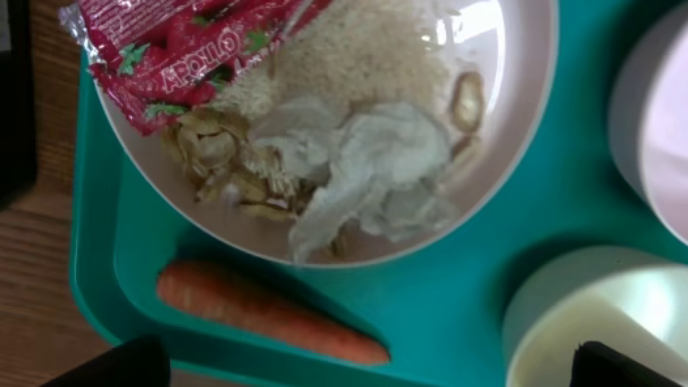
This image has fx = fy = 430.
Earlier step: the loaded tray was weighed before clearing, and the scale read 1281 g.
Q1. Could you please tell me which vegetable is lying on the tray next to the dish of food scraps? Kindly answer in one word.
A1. Carrot

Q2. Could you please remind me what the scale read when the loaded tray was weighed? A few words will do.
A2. It read 1281 g.

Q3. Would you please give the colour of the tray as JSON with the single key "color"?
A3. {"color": "teal"}

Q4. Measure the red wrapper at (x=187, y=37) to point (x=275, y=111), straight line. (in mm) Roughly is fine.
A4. about 41 mm

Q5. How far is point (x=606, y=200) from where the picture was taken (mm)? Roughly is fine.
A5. about 208 mm

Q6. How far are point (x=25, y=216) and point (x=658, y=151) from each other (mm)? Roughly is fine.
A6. about 315 mm

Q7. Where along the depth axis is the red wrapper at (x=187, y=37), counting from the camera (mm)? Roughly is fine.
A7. about 156 mm

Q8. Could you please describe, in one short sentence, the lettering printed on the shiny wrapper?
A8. The wrapper has the word "APOLLO" printed in pale letters.

